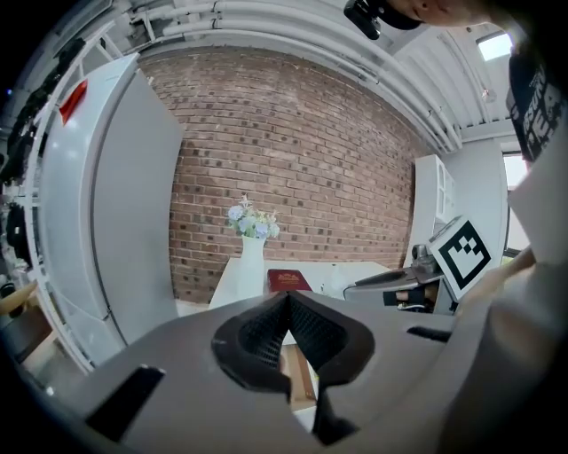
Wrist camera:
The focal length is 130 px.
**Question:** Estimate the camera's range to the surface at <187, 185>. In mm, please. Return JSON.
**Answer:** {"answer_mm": 710}

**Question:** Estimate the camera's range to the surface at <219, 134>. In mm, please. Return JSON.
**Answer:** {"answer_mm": 714}

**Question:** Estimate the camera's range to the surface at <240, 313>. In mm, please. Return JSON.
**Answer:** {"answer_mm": 70}

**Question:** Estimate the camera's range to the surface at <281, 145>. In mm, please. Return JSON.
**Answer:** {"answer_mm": 817}

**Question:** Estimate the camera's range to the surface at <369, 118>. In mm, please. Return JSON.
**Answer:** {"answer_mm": 962}

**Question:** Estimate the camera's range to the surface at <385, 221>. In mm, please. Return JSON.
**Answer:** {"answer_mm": 1116}

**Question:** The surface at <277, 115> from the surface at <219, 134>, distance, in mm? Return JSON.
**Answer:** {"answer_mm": 413}

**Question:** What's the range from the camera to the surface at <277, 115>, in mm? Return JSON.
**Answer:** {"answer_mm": 781}

